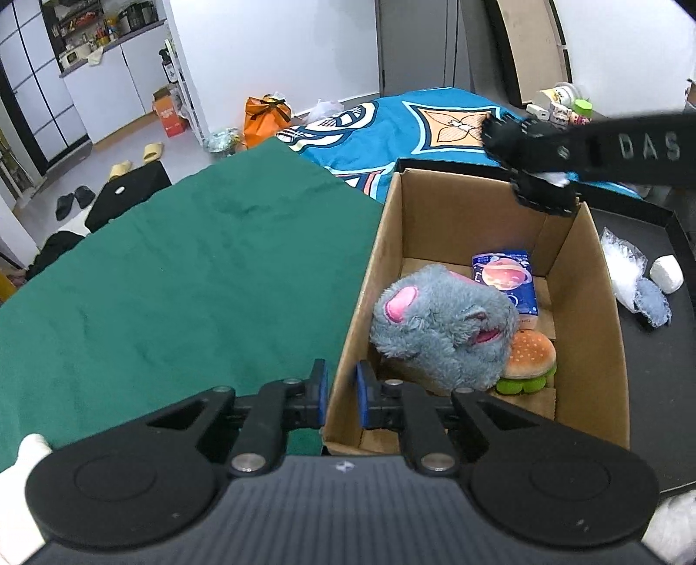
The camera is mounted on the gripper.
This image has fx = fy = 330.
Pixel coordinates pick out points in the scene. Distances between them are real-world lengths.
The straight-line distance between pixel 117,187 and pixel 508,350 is 119.1 centimeters.
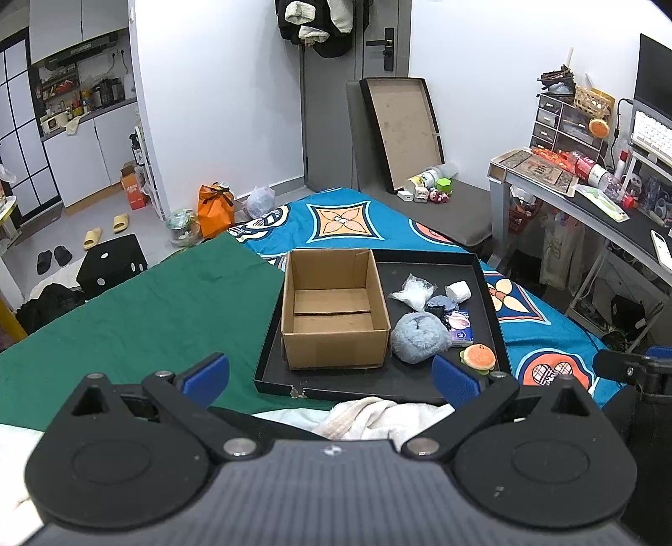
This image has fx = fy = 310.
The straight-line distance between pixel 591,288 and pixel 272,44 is 180.0 centimeters.
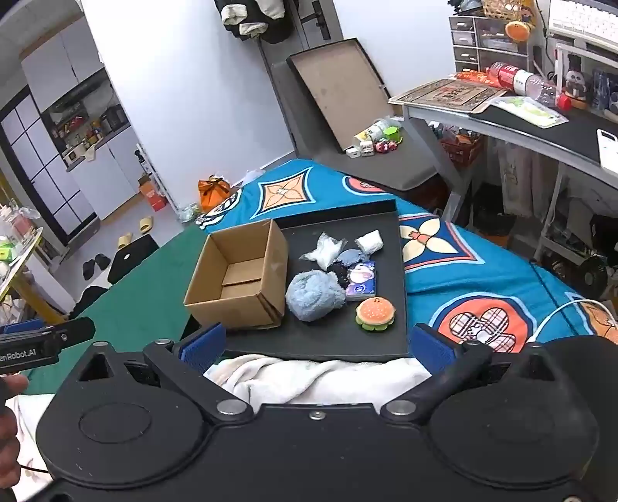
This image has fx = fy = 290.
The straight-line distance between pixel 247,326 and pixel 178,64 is 153.0 centimeters.
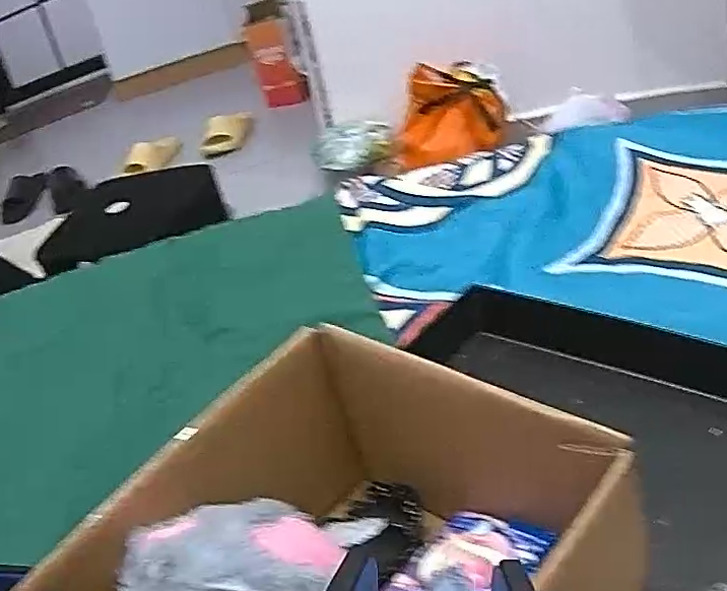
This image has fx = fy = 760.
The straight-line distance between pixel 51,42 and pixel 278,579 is 319.1 centimeters.
